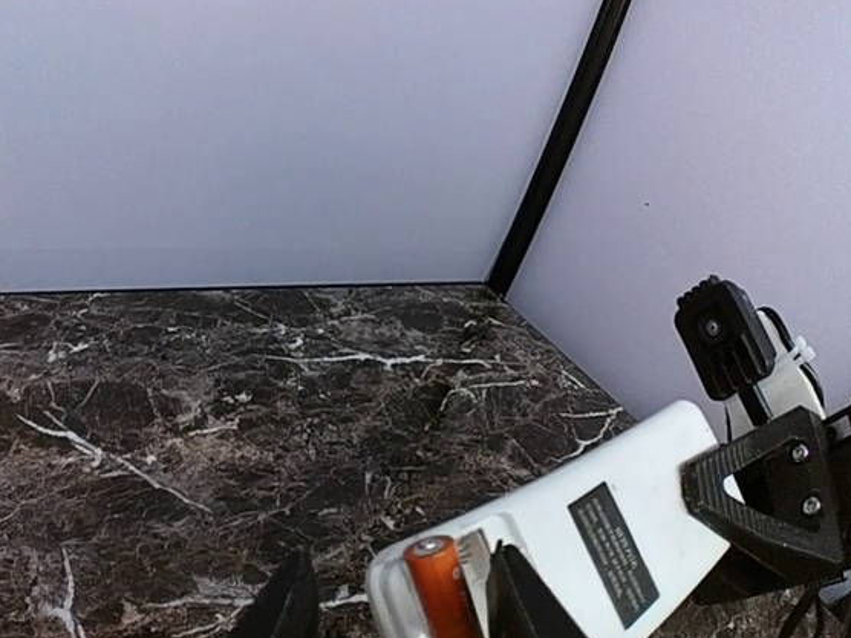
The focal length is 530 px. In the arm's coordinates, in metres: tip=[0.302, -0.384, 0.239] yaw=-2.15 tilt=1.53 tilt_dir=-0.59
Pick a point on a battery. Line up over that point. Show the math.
Battery: pixel (432, 557)
Where the gripper would land: (404, 570)
Offset right in the picture ≈ 0.004 m
Offset up in the picture ≈ -0.001 m
Picture right, in the arm's axes = (cos(yaw), sin(yaw)) = (cos(-2.15), sin(-2.15)) = (-0.547, -0.837)
Picture up, in the arm's axes = (-sin(yaw), cos(yaw)) = (0.837, -0.547)
Move = offset right × picture right + offset up × picture up = 0.004 × (-0.547, -0.837) + (-0.001) × (0.837, -0.547) = (-0.003, -0.003) m
Target = tip + move = (0.302, -0.384) + (-0.003, -0.003) = (0.299, -0.387) m
Length of the move = √((-0.003)² + (-0.003)²) = 0.004 m
Lined up before moving (within 0.02 m)? 0.004 < 0.02, so yes
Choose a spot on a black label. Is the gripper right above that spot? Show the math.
Black label: pixel (620, 565)
Where the gripper would land: (404, 570)
Offset right in the picture ≈ 0.059 m
Offset up in the picture ≈ 0.010 m
Picture right, in the arm's axes = (cos(yaw), sin(yaw)) = (cos(-2.15), sin(-2.15)) = (-0.547, -0.837)
Picture up, in the arm's axes = (-sin(yaw), cos(yaw)) = (0.837, -0.547)
Move = offset right × picture right + offset up × picture up = 0.059 × (-0.547, -0.837) + 0.010 × (0.837, -0.547) = (-0.024, -0.055) m
Target = tip + move = (0.302, -0.384) + (-0.024, -0.055) = (0.278, -0.439) m
Length of the move = √((-0.024)² + (-0.055)²) = 0.060 m
Lined up (within 0.02 m)? 0.060 ≥ 0.02, so no
